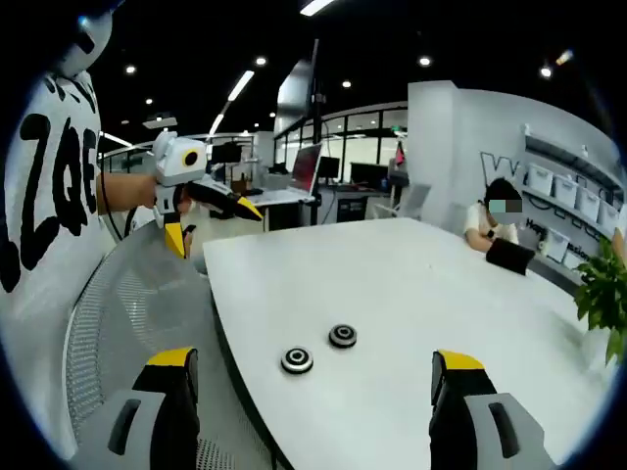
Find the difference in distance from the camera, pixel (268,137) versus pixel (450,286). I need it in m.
about 3.599 metres
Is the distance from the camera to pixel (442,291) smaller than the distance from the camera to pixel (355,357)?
no
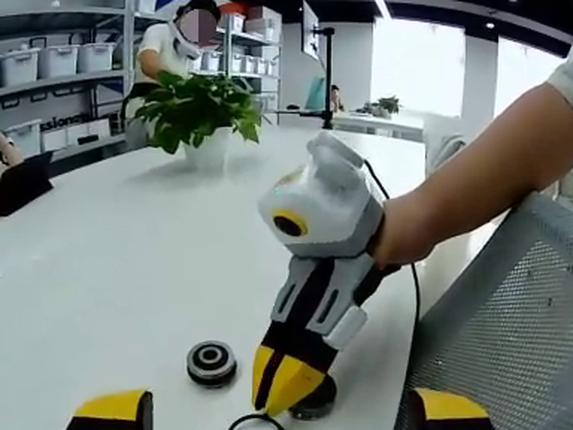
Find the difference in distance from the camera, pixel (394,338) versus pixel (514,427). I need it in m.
about 0.163 metres
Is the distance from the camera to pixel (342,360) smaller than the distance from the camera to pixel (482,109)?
yes
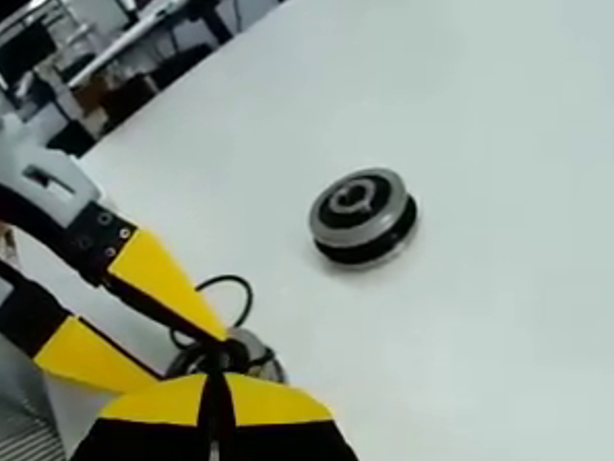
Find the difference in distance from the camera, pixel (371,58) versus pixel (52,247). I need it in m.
about 0.186 metres
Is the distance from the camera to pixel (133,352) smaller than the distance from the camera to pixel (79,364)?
no
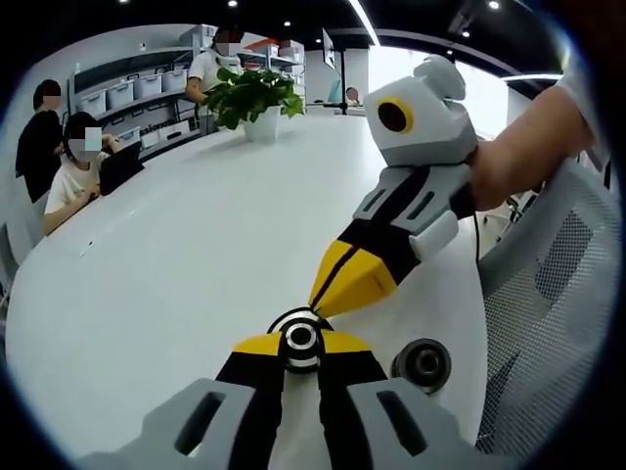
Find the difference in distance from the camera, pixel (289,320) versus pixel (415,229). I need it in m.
about 0.033 metres
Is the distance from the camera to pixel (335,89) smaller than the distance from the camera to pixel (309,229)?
no
